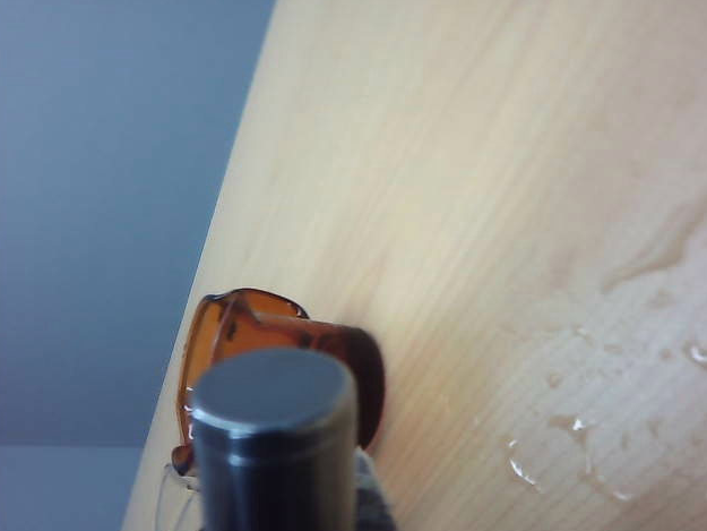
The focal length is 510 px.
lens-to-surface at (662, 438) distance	9.6 centimeters
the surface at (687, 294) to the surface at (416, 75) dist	14.4 centimeters
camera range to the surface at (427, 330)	17.0 centimeters
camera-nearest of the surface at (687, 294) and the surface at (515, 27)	The surface at (687, 294)
